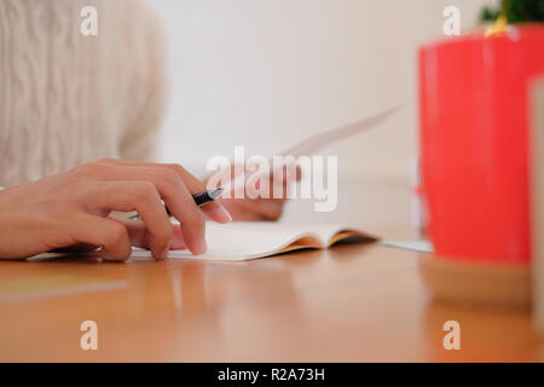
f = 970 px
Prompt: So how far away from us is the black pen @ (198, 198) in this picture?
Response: Estimated at 847 millimetres.

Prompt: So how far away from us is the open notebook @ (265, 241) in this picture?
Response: Estimated at 886 millimetres.

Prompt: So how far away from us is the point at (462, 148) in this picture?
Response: Estimated at 574 millimetres.

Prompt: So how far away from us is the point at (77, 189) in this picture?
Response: Estimated at 810 millimetres.

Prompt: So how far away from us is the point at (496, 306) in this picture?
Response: Estimated at 574 millimetres.

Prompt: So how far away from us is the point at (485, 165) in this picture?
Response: Estimated at 569 millimetres.

